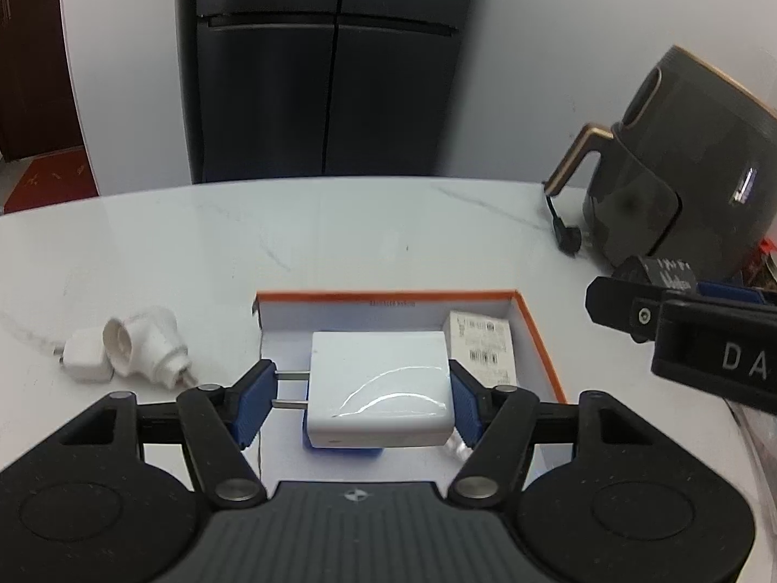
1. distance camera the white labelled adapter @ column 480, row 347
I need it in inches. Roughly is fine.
13 inches
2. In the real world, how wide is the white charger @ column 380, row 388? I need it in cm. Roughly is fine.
5 centimeters
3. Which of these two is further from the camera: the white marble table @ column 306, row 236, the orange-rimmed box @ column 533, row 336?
the white marble table
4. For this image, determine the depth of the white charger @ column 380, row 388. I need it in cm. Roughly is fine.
13 centimeters
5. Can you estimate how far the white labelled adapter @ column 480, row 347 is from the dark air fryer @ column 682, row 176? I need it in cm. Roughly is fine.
31 centimeters
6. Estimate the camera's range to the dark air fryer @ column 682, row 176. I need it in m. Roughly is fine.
0.34 meters
